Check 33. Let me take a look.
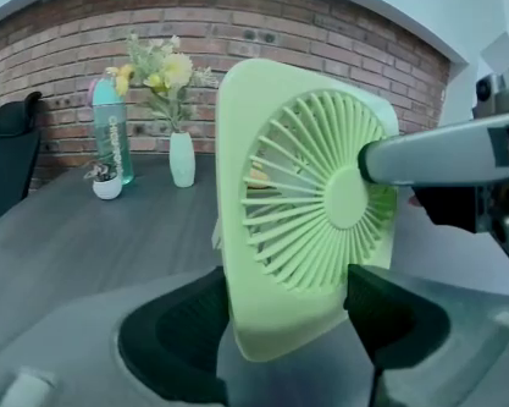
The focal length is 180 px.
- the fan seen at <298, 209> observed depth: 85 mm
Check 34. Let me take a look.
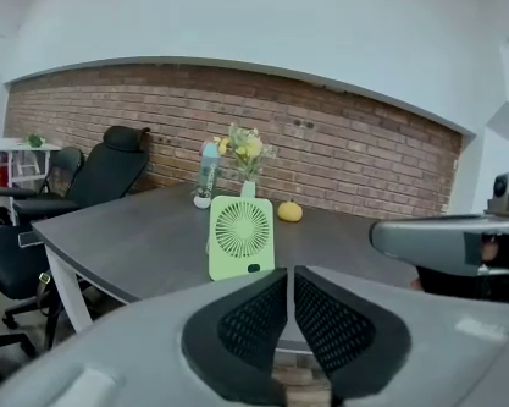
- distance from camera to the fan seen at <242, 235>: 376 mm
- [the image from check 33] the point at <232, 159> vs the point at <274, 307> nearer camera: the point at <232, 159>
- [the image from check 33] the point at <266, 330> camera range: 90 mm
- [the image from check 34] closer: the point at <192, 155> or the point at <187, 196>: the point at <187, 196>
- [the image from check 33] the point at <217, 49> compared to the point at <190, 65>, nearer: the point at <190, 65>
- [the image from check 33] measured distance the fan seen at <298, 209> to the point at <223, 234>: 35 mm
